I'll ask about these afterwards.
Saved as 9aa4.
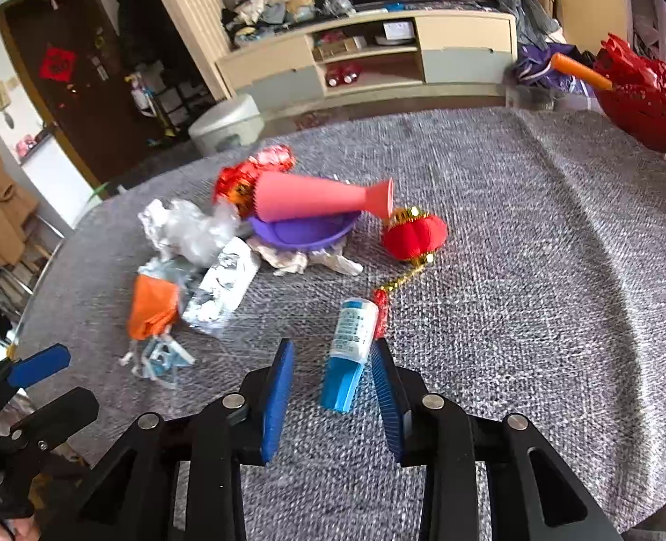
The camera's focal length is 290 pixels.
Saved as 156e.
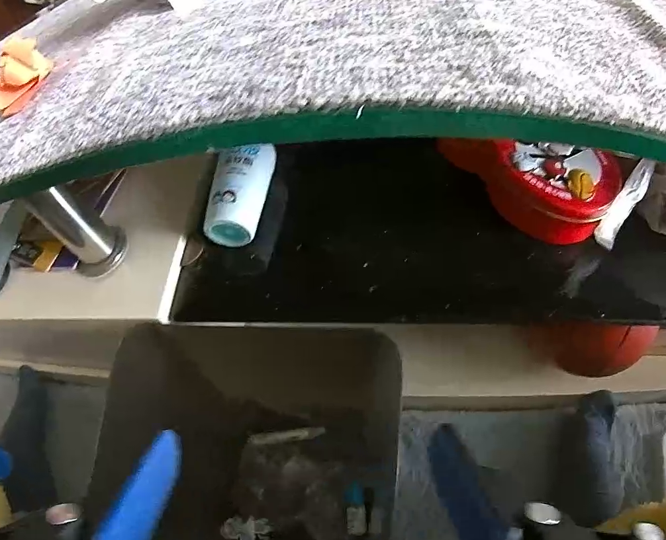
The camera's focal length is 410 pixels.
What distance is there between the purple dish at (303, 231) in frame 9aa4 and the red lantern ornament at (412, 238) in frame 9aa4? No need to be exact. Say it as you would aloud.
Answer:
Seven centimetres.
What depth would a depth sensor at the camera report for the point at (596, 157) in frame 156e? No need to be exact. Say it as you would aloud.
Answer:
Twenty-five centimetres.
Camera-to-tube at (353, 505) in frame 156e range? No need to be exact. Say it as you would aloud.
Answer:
Eighteen centimetres.
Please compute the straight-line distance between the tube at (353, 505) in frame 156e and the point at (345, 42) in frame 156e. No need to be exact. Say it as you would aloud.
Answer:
Twenty-one centimetres.
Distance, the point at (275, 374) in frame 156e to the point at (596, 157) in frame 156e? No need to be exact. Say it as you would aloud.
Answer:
Twenty-eight centimetres.
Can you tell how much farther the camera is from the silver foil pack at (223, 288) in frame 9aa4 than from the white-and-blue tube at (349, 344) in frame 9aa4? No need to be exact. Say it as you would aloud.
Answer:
Three centimetres.
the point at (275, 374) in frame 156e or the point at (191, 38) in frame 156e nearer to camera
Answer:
The point at (191, 38) in frame 156e.
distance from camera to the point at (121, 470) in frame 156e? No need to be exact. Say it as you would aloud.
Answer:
Twenty-one centimetres.
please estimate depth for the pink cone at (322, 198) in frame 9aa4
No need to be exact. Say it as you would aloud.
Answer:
Eighteen centimetres.
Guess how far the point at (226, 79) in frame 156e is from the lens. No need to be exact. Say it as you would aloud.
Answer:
Twelve centimetres.
